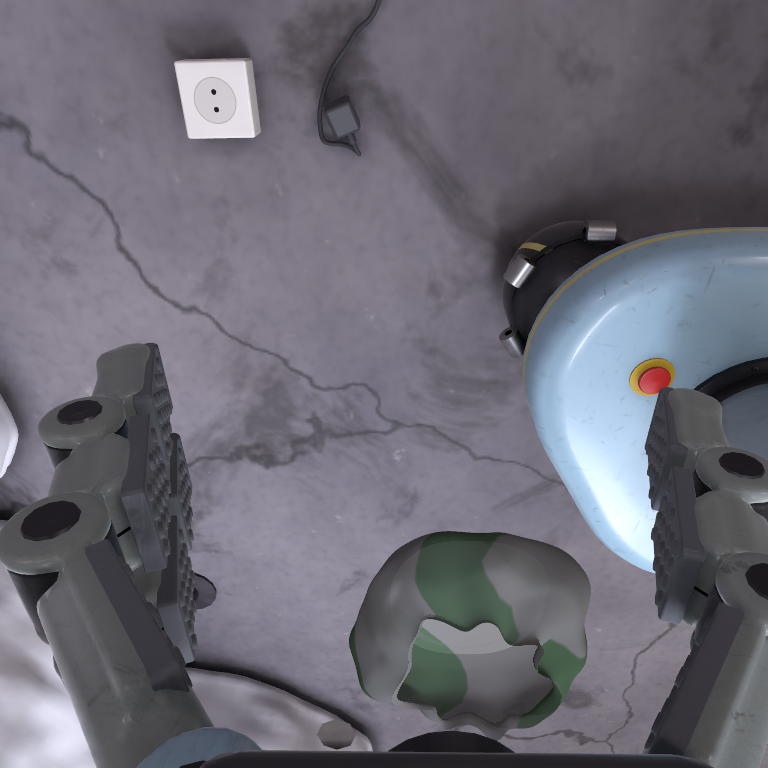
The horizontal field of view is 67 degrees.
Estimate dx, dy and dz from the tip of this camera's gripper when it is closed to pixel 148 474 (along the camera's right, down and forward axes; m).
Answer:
(-0.047, 0.006, -0.049)

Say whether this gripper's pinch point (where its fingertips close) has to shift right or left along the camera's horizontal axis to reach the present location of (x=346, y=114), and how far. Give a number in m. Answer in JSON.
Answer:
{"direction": "left", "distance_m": 0.052}

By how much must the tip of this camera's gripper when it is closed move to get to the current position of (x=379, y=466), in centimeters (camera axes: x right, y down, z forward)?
(-1.5, 14.0, 89.2)

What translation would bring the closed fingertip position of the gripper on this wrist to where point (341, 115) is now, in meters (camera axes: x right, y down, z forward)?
(-0.058, -0.331, 0.544)

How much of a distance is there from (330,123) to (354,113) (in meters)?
0.03

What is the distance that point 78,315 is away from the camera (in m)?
0.89

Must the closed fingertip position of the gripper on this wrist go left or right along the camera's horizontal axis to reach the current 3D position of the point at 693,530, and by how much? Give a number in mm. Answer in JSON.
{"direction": "right", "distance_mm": 46}

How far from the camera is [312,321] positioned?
0.89m

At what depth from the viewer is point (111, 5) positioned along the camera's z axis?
671mm

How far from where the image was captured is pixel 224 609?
4.148 feet

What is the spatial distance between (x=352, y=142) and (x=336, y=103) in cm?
5.2

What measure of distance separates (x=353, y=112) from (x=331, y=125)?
0.03m

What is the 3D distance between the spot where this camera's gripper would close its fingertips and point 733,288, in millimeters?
551

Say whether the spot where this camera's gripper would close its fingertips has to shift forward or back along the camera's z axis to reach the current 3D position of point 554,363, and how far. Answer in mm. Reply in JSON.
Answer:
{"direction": "forward", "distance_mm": 476}

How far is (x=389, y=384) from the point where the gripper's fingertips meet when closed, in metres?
0.80

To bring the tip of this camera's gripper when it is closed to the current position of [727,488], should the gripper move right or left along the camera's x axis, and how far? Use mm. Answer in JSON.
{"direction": "right", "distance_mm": 57}

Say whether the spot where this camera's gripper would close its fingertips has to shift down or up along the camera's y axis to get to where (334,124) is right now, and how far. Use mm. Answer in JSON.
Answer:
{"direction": "up", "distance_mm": 323}

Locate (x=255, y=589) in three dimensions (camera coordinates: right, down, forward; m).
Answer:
(-0.274, 0.438, 1.226)

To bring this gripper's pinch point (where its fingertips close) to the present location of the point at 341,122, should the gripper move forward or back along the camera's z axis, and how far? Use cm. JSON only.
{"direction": "forward", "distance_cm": 55.1}

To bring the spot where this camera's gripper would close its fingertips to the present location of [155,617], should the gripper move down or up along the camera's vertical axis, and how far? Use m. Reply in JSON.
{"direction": "down", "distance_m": 0.021}
